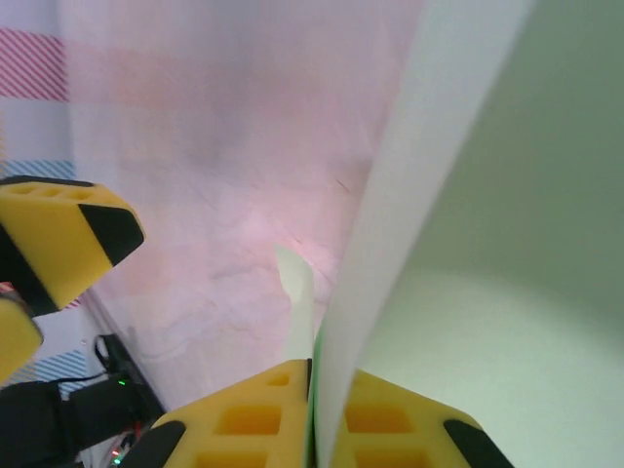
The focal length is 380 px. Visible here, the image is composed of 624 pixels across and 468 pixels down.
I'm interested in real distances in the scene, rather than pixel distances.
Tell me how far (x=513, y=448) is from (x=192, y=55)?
0.25m

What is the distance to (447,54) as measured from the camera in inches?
4.60

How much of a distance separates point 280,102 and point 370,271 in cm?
9.0

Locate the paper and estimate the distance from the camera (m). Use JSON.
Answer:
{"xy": [487, 244], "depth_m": 0.112}

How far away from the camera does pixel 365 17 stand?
0.448ft

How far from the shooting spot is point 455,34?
11.4 centimetres

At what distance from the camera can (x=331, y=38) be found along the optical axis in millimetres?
150

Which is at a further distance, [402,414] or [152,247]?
[152,247]

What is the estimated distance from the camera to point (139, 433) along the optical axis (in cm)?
41.3

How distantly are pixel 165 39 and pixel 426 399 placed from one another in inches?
11.13

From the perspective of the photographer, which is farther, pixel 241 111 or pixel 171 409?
pixel 171 409

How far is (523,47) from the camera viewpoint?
0.325 feet

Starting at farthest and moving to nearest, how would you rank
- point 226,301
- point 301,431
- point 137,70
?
1. point 137,70
2. point 226,301
3. point 301,431

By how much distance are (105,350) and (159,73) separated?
0.38 m

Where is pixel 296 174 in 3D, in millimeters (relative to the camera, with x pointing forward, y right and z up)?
(177, -5, 28)

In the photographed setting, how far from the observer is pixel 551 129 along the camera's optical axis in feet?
0.32

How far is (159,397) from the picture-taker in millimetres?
388

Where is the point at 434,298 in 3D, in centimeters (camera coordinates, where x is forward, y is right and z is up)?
(12.8, 4.2, -2.1)
